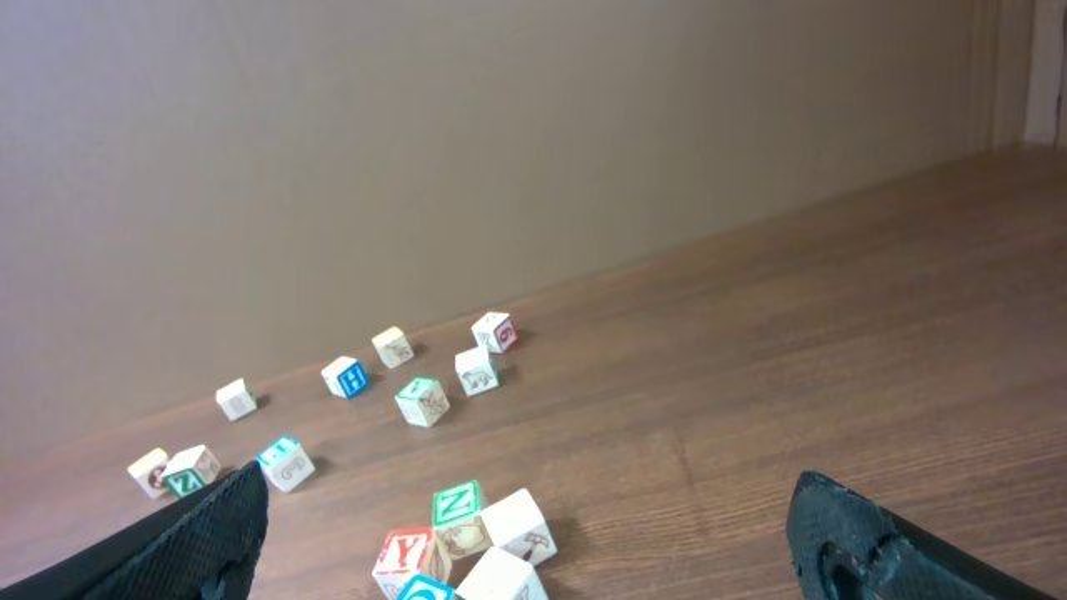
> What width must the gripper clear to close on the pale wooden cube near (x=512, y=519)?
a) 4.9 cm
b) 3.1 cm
b) 3.1 cm
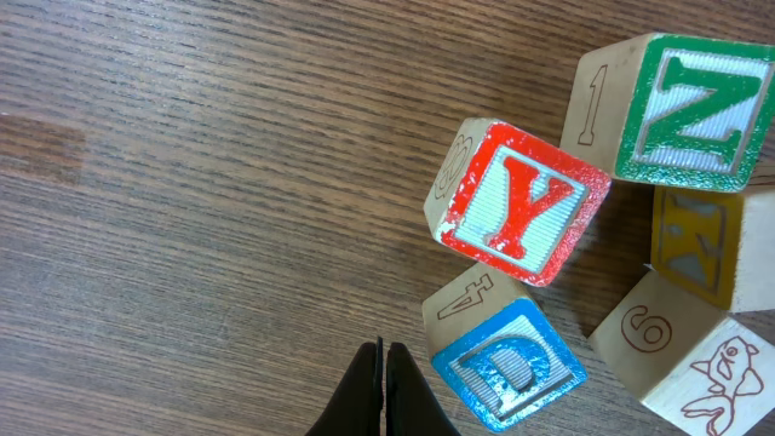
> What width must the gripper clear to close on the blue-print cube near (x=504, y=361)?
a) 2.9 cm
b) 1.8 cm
a) 2.9 cm
